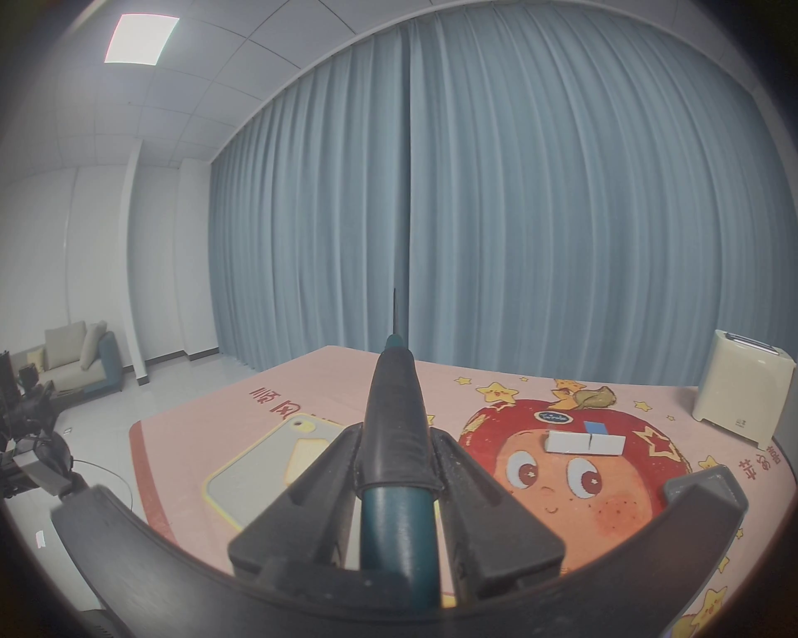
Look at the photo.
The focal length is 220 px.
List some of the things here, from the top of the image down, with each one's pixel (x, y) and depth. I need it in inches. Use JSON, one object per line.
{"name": "blue curtain", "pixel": [308, 238], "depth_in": 53.9}
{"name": "white rectangular block", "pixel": [556, 441], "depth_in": 8.8}

